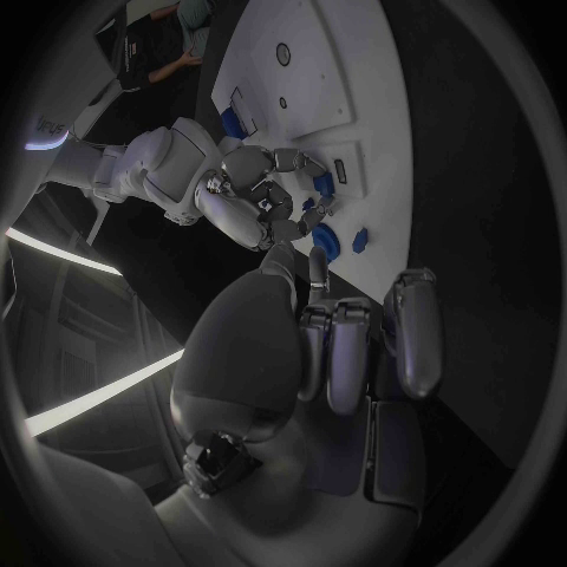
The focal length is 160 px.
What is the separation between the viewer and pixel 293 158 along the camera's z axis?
0.517ft

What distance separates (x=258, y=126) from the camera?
0.198 meters

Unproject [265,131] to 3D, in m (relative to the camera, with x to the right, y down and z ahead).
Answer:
(-0.033, -0.204, 0.219)

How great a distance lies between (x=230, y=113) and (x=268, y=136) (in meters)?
0.091

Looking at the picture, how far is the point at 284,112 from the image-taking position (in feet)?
0.510

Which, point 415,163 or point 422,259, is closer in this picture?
point 415,163

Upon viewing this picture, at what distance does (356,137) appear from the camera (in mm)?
119

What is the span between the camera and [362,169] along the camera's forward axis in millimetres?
134

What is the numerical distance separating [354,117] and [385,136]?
32 millimetres

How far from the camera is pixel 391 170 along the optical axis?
111mm

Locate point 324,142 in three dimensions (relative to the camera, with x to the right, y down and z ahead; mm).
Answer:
(45, -131, 152)

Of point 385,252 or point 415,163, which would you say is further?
point 385,252

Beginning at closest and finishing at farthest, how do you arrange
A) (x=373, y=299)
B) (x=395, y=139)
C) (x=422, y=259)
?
(x=395, y=139)
(x=422, y=259)
(x=373, y=299)

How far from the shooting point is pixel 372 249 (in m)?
0.194

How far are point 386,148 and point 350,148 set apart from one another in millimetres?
36

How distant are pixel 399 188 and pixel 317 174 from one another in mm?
94

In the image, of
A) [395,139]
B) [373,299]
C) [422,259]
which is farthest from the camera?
[373,299]

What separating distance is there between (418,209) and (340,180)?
88 millimetres

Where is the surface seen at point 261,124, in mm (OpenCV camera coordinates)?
(-36, -199, 199)

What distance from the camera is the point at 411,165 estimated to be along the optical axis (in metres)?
0.093

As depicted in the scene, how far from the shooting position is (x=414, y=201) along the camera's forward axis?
0.112m

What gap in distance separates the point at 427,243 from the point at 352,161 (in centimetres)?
10.2

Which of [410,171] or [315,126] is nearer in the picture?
[410,171]
